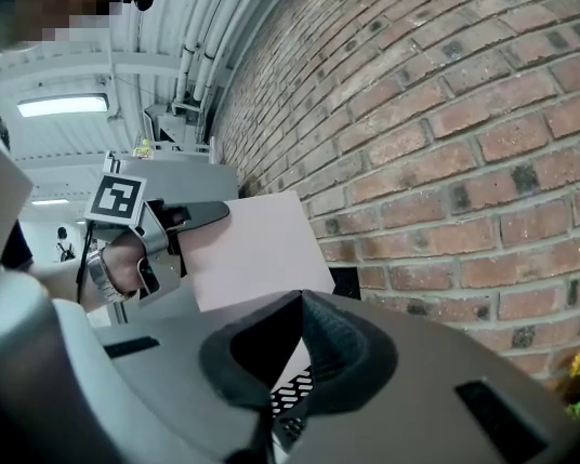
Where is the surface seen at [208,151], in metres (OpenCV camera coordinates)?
(-0.666, -0.625, 1.153)

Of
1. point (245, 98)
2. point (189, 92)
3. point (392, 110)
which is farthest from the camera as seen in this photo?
point (189, 92)

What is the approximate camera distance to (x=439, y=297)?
7.85 inches

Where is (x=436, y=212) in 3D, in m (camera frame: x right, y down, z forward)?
(0.223, -0.024, 0.194)

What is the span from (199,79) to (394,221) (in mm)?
1656

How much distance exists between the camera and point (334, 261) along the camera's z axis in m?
0.38

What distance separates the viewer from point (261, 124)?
0.61 metres

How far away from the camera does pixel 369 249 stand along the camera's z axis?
303 mm

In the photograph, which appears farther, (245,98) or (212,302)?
(245,98)

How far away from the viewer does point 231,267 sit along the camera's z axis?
0.766 ft

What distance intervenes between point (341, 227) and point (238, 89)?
1193 millimetres

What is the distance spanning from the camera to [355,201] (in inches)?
12.38

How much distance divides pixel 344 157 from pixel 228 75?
1.77 metres

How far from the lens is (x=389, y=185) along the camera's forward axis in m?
0.25

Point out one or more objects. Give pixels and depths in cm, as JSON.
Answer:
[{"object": "folder", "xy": [250, 250], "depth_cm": 25.4}]

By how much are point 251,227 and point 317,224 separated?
20.3cm

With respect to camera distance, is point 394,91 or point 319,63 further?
point 319,63

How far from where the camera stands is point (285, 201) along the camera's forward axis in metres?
0.31
